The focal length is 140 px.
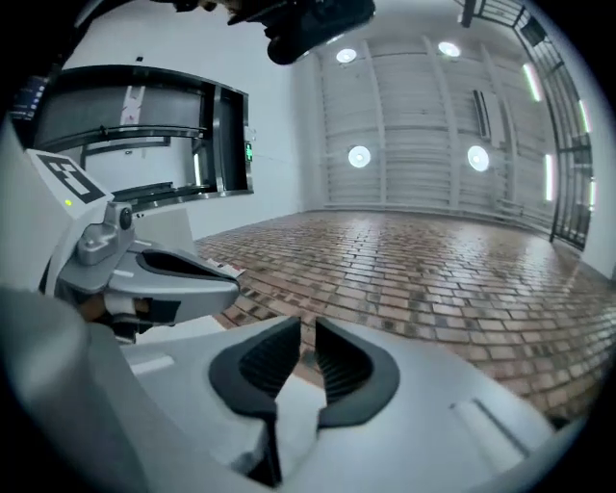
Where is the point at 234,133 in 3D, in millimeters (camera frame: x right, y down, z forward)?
(-1384, -2060, 2123)

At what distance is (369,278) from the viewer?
65.8 centimetres

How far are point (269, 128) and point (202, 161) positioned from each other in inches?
67.25

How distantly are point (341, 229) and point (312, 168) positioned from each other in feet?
10.22

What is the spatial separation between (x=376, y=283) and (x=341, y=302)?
0.706ft

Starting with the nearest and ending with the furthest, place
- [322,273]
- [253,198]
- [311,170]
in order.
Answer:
[322,273], [253,198], [311,170]

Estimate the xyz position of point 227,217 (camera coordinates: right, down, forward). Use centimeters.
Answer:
(-134.1, -45.3, 218.5)

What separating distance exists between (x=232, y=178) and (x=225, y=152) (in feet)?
1.59

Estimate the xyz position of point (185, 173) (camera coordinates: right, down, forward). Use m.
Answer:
(-1.882, -1.077, 1.679)

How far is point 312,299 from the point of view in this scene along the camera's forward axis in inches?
21.55

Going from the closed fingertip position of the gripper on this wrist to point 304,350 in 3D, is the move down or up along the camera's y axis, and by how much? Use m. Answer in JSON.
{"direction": "down", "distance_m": 0.229}

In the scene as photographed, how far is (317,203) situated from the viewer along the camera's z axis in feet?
13.66

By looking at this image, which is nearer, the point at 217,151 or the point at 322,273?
the point at 322,273

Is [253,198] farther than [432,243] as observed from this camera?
Yes

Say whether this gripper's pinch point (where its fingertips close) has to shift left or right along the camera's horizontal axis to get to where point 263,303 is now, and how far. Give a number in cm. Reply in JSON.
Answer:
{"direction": "left", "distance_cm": 17.2}

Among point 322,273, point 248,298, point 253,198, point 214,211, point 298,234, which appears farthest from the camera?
point 253,198

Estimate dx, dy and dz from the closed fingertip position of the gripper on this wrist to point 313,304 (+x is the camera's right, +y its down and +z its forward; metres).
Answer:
(0.022, 0.172, 0.413)

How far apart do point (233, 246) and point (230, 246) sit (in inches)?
1.07

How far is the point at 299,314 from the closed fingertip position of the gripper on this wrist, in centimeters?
41.5

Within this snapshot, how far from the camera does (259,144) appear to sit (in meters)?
2.57

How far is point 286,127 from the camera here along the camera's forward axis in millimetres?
3112

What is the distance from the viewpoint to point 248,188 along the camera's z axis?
245.0cm

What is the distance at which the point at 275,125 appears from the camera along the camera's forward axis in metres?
2.84

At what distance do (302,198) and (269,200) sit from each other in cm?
119.3

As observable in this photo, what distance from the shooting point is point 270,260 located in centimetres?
92.8

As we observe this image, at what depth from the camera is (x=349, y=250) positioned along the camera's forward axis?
101.0cm

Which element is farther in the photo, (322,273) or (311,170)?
(311,170)
